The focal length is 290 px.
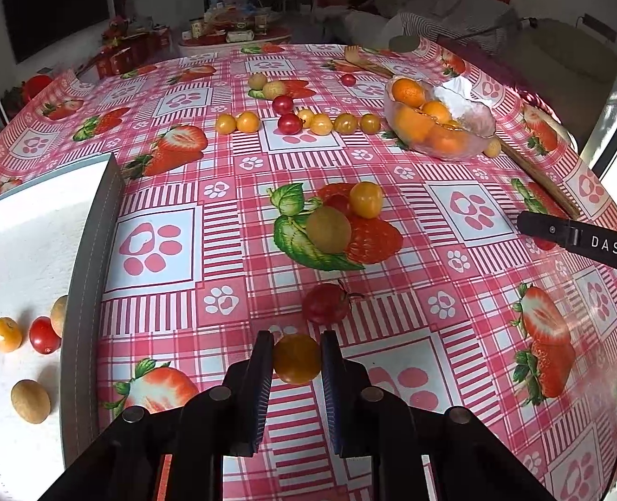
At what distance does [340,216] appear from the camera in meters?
0.164

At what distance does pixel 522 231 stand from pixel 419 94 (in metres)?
0.169

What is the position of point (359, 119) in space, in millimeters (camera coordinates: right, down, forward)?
(56, -144, 288)

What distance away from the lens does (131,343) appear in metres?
0.130

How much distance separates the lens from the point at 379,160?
0.790ft

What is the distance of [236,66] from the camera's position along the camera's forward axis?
1.301 feet

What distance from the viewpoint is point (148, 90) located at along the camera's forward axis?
0.344 m

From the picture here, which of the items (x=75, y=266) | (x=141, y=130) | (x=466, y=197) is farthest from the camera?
(x=141, y=130)

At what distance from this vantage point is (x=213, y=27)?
1305 millimetres

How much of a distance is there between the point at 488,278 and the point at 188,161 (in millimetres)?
256

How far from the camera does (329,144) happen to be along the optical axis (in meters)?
0.252

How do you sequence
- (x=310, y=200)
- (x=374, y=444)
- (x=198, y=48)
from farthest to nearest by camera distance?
(x=198, y=48)
(x=310, y=200)
(x=374, y=444)

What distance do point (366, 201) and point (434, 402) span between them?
0.425 ft

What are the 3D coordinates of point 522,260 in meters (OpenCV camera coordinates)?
(0.174, 0.005, 0.185)

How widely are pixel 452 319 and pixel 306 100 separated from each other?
0.932ft

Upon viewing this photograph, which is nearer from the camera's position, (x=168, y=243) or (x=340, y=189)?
(x=168, y=243)

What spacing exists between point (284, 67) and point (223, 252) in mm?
377

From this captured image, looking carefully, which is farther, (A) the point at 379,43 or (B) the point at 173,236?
(A) the point at 379,43

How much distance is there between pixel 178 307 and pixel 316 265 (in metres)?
0.084

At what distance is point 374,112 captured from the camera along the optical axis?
30.5 cm

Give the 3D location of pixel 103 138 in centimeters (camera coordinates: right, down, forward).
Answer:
(-24.2, -13.8, 25.9)

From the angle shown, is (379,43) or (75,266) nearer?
(75,266)

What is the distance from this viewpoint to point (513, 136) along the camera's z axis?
1.061 feet
